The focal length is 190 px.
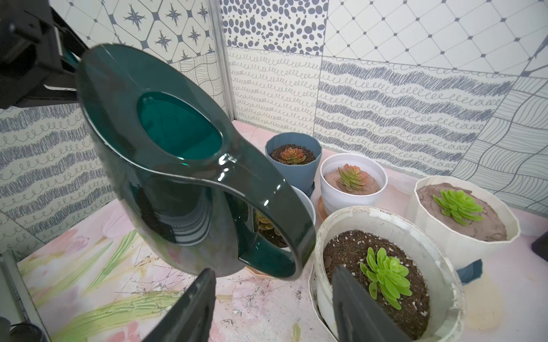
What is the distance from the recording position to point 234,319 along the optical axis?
1.057 ft

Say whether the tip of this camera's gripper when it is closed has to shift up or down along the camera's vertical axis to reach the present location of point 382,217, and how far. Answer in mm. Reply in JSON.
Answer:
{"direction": "down", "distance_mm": 22}

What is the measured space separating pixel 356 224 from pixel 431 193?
0.597 feet

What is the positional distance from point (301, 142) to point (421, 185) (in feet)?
0.893

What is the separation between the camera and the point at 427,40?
1.400 feet

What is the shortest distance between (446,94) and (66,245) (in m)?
0.937

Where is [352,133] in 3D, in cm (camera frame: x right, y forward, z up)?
(26.8, 63.1, 10.3)

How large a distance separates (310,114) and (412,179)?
35.9 centimetres

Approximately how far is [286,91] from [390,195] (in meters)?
0.451

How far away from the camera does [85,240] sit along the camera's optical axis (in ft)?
1.437

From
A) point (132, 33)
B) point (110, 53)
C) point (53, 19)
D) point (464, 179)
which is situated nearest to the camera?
point (110, 53)

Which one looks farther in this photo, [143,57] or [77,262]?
[77,262]

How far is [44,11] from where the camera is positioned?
0.491 feet

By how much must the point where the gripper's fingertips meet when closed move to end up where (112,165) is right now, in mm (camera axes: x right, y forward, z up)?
(-97, 21, 52)

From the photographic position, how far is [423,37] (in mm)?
427

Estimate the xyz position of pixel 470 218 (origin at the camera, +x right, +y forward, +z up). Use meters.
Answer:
(0.325, 0.312, -0.078)

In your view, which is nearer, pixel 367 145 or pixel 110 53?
pixel 110 53

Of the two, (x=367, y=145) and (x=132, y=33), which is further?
(x=367, y=145)

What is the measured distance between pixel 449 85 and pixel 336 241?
0.447 meters

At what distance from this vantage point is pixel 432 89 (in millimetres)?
465

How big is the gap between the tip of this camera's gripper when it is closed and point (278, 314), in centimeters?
29.2

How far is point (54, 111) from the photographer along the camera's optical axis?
41.9 centimetres

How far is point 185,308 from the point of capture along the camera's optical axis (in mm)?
70

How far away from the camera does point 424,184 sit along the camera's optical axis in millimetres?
377

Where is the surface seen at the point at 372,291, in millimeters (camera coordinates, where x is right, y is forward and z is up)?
(128, 243, -147)

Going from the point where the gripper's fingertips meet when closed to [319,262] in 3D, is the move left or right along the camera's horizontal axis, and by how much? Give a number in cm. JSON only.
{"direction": "right", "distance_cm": 6.1}

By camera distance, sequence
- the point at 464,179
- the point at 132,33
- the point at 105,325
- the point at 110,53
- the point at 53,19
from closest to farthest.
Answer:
1. the point at 110,53
2. the point at 53,19
3. the point at 105,325
4. the point at 132,33
5. the point at 464,179
